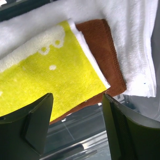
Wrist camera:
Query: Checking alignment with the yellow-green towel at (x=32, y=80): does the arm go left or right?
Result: It's left for the yellow-green towel at (x=32, y=80).
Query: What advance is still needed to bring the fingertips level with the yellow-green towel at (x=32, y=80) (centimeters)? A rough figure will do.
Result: The yellow-green towel at (x=32, y=80): 3 cm.
